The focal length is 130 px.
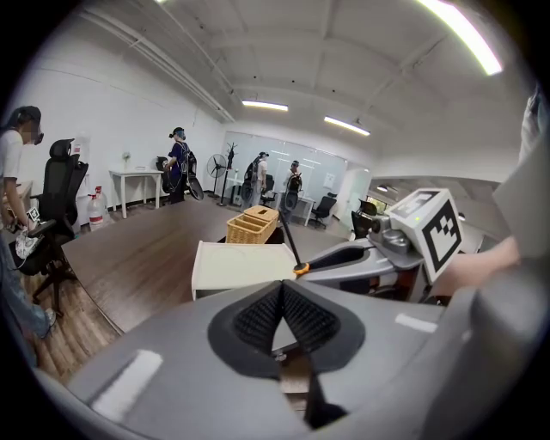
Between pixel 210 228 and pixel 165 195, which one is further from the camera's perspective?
pixel 165 195

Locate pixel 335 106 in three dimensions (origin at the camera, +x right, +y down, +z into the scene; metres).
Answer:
(1.641, -3.170, 2.765)

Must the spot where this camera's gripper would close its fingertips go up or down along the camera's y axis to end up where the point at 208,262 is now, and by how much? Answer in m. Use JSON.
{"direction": "down", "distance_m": 0.036}

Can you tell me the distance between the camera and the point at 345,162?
3681 millimetres

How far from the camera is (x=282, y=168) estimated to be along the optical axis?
391.7 centimetres

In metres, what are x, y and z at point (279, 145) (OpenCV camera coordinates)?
(0.085, -2.334, 3.747)

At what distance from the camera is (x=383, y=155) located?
3272 millimetres

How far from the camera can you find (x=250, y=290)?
83 mm

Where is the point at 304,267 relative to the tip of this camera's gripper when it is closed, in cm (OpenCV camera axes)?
(2.4, 0.3, 3.5)

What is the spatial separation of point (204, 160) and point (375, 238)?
15.425ft

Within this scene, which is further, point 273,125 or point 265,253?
point 273,125

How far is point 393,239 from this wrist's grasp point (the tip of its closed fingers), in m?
0.12

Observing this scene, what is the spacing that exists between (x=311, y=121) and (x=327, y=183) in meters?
2.04

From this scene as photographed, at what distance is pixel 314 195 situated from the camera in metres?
4.04

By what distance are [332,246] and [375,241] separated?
58.2cm

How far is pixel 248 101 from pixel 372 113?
3.27 m

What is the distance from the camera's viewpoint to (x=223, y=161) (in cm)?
379.0

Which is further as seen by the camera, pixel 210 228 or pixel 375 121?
pixel 375 121

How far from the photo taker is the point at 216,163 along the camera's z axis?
379.9 cm

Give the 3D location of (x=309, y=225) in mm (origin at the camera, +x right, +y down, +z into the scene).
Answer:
(921, 164, 3573)

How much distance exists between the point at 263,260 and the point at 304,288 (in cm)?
23.2

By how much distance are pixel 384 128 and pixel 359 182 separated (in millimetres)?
1921

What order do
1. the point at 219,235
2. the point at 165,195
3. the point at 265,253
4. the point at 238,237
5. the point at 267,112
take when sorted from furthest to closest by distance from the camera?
1. the point at 267,112
2. the point at 165,195
3. the point at 219,235
4. the point at 238,237
5. the point at 265,253

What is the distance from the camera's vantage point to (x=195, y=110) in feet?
8.20

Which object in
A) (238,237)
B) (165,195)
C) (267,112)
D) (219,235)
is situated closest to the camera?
(238,237)

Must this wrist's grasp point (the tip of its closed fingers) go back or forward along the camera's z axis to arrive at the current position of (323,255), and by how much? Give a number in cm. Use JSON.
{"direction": "forward", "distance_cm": 5.4}

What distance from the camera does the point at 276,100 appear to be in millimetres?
3129
